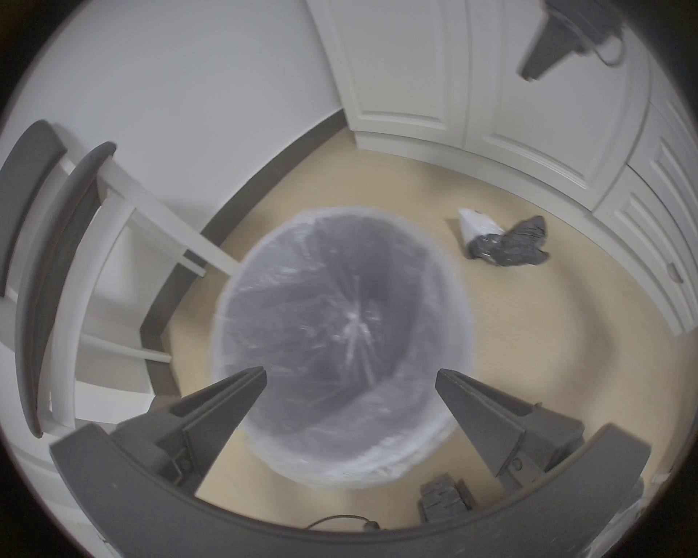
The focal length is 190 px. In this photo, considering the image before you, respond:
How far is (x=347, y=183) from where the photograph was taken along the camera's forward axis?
57.2 cm

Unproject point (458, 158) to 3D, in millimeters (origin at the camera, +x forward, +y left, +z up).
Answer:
(446, -326, 360)

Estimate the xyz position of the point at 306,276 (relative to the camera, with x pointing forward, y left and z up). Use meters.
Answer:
(0.208, 0.047, 0.003)

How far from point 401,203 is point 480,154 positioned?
10.50 inches

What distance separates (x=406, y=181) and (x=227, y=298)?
1.821 ft

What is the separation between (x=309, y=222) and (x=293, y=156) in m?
0.677

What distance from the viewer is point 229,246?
59.1 cm

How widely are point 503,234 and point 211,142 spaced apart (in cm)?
80.4

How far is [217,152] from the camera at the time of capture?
1.464 ft

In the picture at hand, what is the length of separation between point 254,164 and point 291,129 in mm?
210

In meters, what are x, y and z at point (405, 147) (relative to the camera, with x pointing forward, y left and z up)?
(0.532, -0.190, 0.442)

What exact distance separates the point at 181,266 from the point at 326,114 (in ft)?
2.785

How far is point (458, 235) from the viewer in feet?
1.326

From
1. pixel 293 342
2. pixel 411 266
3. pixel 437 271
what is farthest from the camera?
pixel 293 342

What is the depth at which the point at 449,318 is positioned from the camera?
124 mm

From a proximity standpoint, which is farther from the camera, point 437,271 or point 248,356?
point 248,356

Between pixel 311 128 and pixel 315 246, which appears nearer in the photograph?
pixel 315 246

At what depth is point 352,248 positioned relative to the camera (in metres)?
0.199

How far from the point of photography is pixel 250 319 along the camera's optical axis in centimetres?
18.2

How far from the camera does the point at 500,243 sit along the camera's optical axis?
30.1cm

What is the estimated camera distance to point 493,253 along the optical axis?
0.320m

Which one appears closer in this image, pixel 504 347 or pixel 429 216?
pixel 504 347

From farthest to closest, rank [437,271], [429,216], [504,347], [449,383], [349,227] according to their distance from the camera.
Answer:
[429,216], [504,347], [349,227], [437,271], [449,383]
